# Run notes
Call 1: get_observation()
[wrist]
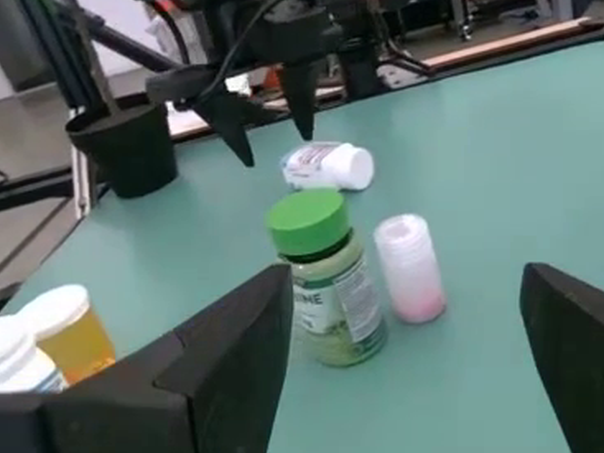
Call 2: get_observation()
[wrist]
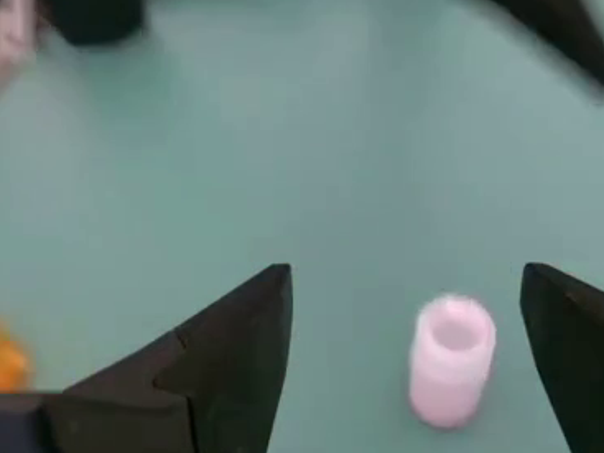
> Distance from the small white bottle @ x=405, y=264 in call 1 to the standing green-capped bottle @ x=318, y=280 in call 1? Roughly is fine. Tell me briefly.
Around 5 centimetres, point to point.
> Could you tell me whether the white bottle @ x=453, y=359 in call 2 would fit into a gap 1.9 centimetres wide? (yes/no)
no
